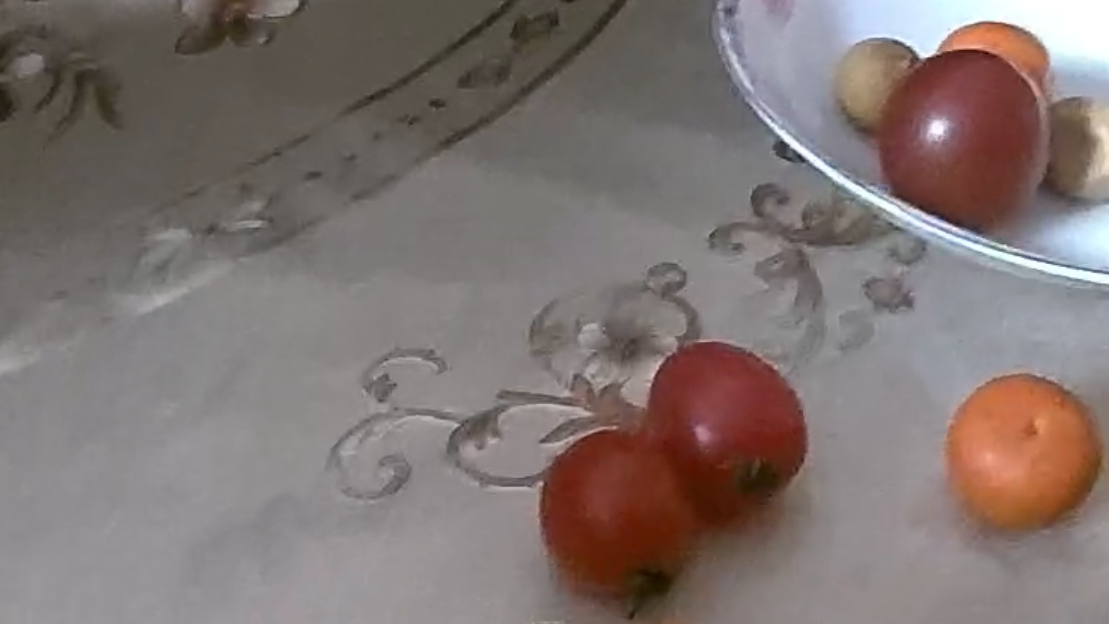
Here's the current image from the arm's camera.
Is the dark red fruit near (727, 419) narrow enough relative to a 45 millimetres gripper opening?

yep

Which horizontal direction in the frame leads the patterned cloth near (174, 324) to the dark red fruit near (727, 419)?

right

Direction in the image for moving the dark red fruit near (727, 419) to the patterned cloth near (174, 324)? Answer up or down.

up

